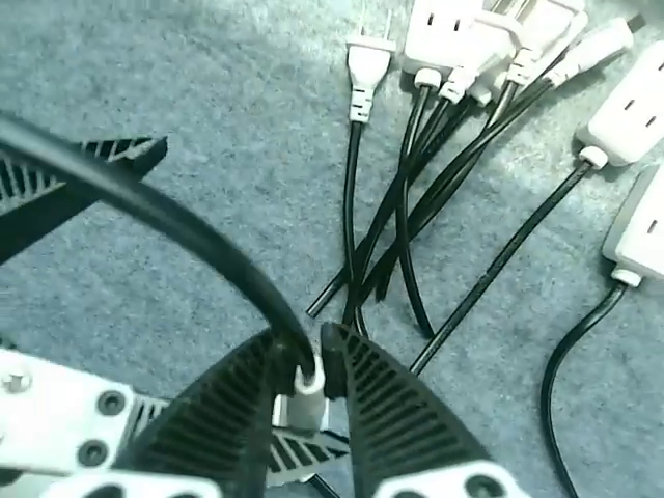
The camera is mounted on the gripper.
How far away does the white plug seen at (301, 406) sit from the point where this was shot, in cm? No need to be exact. Somewhere near 12 cm.
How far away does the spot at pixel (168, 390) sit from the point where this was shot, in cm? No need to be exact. Somewhere near 24 cm.
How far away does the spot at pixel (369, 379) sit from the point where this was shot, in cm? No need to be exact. Somewhere near 11 cm.
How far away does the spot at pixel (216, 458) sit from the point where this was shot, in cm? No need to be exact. Somewhere near 8 cm.
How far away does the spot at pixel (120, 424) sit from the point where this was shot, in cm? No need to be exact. Somewhere near 11 cm.
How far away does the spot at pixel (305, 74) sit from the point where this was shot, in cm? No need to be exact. Somewhere near 23 cm.
